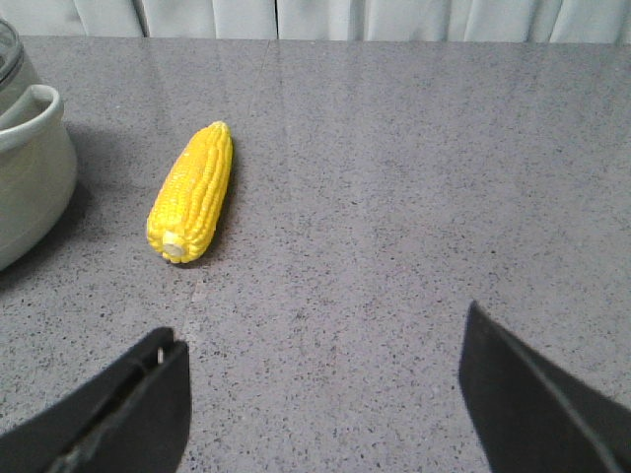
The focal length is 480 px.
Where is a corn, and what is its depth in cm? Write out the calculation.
Location: (182, 219)
Endpoints: (165, 178), (221, 202)
Span in the image = sqrt((221 - 165)^2 + (202 - 178)^2) = 61 px
Actual span ≈ 4.9 cm
Distance from the camera = focal length * actual span / span in the image = 480 * 4.9 / 61 = 38.6 cm
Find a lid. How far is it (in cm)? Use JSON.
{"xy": [14, 49], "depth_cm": 36.5}
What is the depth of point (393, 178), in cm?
47.7
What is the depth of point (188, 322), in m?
0.355
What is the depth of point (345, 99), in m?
0.591
